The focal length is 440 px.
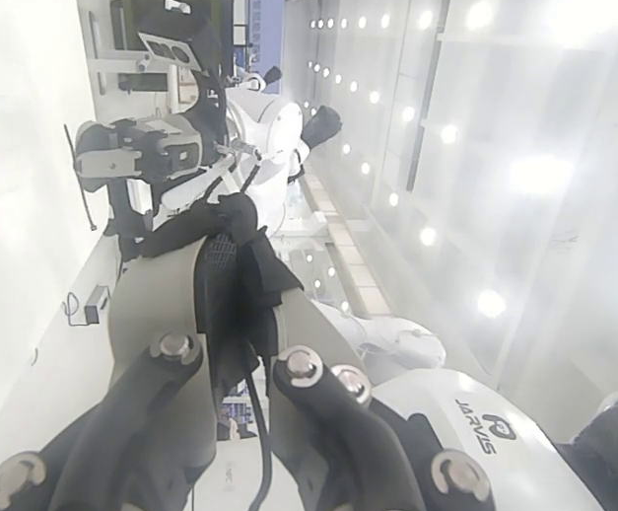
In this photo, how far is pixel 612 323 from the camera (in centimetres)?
474.8

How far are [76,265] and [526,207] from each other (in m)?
5.531

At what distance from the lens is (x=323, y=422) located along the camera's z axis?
0.081 metres

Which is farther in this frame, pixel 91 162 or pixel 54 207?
pixel 54 207

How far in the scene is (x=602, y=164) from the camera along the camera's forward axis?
4866 mm

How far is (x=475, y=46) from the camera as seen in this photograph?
586.2 centimetres

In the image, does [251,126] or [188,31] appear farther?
[251,126]

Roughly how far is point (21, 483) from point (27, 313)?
547 millimetres

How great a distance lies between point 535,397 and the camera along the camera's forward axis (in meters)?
5.353

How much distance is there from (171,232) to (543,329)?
19.149 ft

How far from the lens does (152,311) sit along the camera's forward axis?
0.098 meters

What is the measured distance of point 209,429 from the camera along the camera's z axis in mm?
95

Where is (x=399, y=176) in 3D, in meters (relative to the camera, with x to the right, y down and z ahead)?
(1.292, -1.210, 6.948)

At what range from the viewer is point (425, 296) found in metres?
6.622

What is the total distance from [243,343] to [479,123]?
6.303 metres

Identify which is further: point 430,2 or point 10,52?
point 430,2

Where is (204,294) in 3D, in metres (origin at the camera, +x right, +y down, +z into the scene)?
(-0.026, 0.009, 0.101)

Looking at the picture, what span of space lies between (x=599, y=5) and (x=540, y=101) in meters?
0.963

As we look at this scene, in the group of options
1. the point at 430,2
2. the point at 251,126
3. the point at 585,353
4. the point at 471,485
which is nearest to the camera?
the point at 471,485

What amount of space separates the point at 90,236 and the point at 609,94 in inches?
216.62

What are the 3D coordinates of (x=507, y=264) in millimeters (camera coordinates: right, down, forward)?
(2276, 110, 5637)

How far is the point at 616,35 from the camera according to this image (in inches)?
187.29

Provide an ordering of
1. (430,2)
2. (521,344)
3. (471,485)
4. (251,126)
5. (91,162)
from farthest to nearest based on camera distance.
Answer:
1. (430,2)
2. (521,344)
3. (251,126)
4. (91,162)
5. (471,485)
